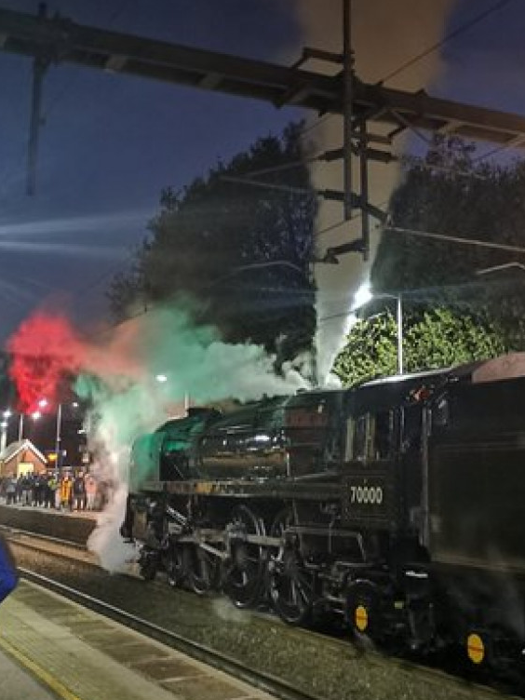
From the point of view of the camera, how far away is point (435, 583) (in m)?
10.5

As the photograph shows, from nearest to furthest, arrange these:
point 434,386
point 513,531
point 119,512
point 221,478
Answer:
point 513,531, point 434,386, point 221,478, point 119,512

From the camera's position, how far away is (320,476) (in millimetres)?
13026

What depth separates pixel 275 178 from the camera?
38847 mm

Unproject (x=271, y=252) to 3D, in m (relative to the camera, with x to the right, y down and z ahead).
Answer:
(0.39, -4.28, 41.00)

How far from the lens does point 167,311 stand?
41723mm

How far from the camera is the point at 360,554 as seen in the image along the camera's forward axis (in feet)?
39.6

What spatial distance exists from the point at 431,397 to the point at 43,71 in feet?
18.0

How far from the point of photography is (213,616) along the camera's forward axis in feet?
48.8

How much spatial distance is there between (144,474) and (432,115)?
1272cm

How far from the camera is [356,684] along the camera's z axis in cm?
978

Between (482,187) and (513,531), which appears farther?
(482,187)

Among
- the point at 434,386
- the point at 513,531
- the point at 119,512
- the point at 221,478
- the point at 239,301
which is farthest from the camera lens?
the point at 239,301

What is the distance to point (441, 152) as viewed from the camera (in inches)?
1182

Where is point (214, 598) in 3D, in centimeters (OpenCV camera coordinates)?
(-82, 431, 1694)

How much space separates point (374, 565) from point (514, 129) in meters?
5.48

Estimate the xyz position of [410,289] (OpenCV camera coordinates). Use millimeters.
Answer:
(4511, -1854, 28284)

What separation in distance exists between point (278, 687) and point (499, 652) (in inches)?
87.9

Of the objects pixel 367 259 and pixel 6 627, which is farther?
pixel 6 627

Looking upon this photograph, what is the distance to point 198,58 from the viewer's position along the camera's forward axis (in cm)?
919

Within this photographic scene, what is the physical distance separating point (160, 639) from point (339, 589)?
2388 mm

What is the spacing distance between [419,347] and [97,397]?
23806mm

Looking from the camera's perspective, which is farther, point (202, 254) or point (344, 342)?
point (202, 254)
